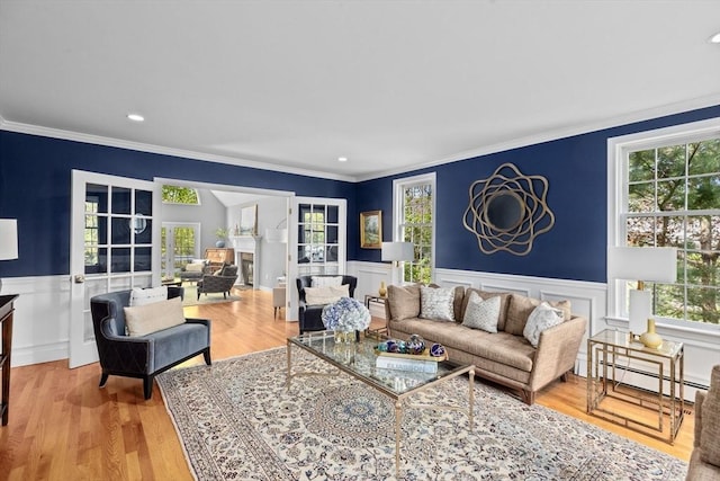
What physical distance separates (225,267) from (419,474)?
21.3ft

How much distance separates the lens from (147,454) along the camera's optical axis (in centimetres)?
218

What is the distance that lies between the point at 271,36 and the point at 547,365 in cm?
318

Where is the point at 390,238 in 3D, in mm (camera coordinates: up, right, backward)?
(38, 521, -5828)

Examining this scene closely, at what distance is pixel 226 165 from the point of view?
500 cm

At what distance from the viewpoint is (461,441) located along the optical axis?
7.62 ft

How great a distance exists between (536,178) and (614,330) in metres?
1.75

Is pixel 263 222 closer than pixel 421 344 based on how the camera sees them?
No

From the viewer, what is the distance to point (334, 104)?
3.03 m

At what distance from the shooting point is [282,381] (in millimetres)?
3242

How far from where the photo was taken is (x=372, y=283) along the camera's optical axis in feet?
19.8

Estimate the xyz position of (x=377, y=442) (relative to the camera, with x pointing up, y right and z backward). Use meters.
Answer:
(-1.33, 0.12, -2.29)

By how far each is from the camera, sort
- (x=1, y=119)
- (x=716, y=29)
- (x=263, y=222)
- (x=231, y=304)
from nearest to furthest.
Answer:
(x=716, y=29) < (x=1, y=119) < (x=231, y=304) < (x=263, y=222)

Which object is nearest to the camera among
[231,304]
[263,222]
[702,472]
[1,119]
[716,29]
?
[702,472]

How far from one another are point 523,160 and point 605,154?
0.83 m

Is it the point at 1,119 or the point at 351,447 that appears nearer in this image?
the point at 351,447

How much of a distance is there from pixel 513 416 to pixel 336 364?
142cm

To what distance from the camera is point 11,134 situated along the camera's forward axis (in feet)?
11.8

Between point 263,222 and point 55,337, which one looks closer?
point 55,337

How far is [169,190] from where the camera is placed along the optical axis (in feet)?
33.2

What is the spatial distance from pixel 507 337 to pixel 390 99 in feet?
8.18

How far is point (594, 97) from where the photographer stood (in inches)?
112

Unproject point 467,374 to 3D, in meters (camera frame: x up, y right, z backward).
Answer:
(-1.28, 1.03, -3.31)
